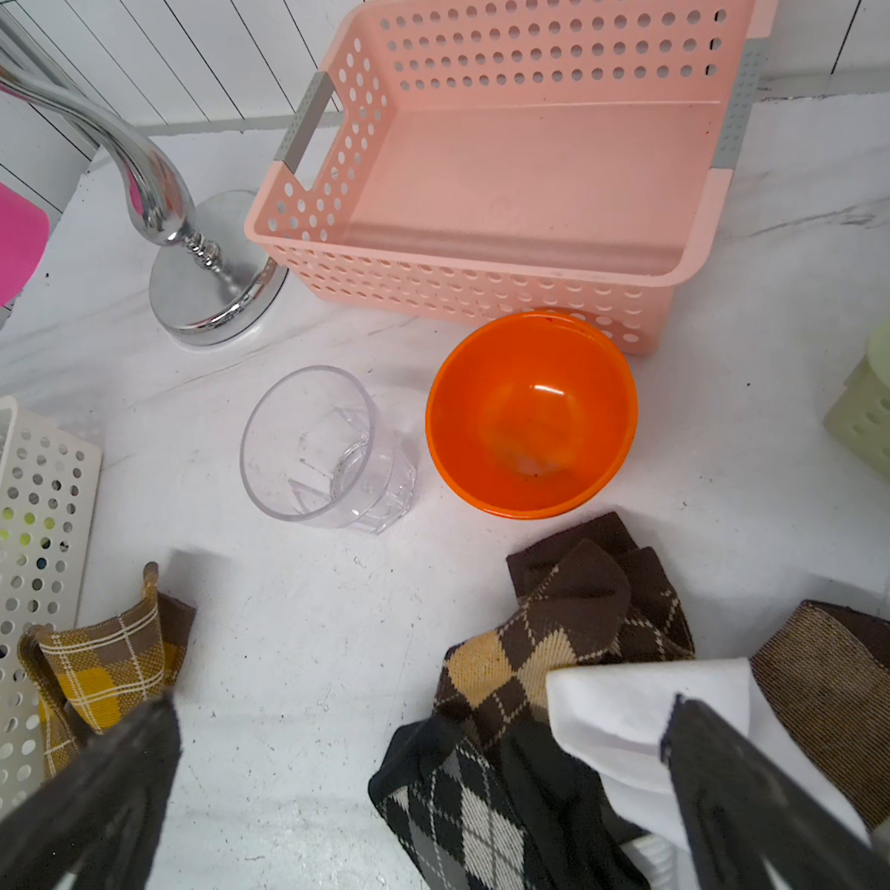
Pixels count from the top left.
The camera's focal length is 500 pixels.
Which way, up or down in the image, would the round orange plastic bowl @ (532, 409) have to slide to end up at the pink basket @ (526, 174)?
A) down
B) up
B

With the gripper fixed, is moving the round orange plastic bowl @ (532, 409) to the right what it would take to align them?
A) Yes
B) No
B

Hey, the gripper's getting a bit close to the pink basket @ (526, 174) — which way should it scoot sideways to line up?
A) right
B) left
A

